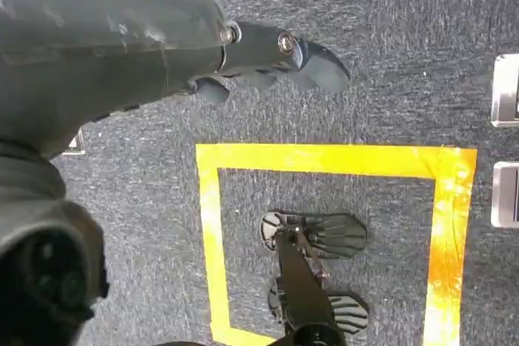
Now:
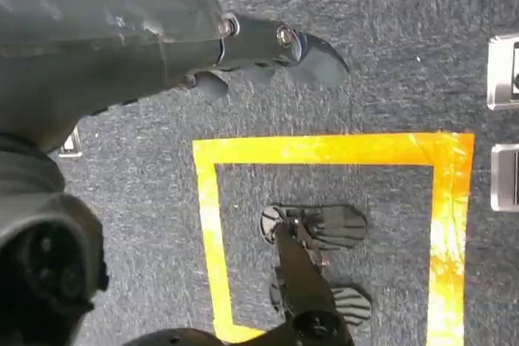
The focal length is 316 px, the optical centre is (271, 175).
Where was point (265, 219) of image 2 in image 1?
[266, 225]
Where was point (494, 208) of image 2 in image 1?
[494, 224]
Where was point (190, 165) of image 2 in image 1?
[193, 168]
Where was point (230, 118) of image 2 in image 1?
[234, 123]
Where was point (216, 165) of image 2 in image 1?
[218, 169]
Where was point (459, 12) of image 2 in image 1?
[467, 29]
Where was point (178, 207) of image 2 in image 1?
[180, 209]
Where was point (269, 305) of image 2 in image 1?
[267, 310]
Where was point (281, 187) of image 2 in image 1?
[283, 194]
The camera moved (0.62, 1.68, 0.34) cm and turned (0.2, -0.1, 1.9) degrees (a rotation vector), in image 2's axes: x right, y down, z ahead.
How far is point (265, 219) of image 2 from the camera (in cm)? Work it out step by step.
Match in image 1: (266, 225)
Lens distortion: small
Without the rotation = (266, 225) rotated by (-0.2, 0.1, -1.9) degrees = (268, 226)
Parallax in y = 226 - 219 = 7 px, too small to triangulate
Depth by eye: about 70.7 cm
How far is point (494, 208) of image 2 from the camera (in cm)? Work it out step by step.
Match in image 1: (494, 224)
Lens distortion: small
Without the rotation = (494, 224) rotated by (-0.2, 0.1, -1.9) degrees = (496, 218)
Parallax in y = 218 - 208 = 10 px
Pixels from centre = 218 - 175 = 43 px
Depth = (focal length * move down - pixels from centre * move ahead) / parallax = (316 * 1.68 - 43 * 0.34) / 10 = (530.88 - 14.62) / 10 = 516.26 / 10 = 51.6 cm
